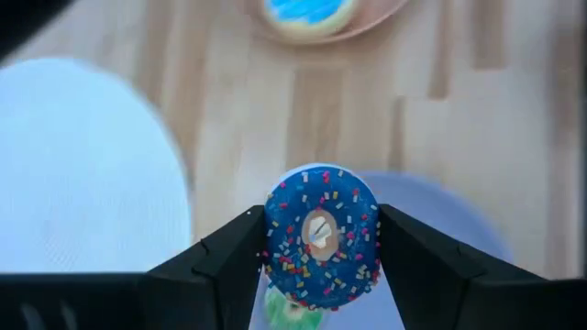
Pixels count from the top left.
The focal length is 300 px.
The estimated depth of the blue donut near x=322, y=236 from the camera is 100 mm.
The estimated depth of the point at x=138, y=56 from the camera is 292 mm.
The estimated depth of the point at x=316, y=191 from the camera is 100 mm.
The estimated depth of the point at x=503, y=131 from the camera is 235 mm.
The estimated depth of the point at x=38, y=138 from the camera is 302 mm.
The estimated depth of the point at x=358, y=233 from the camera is 100 mm.
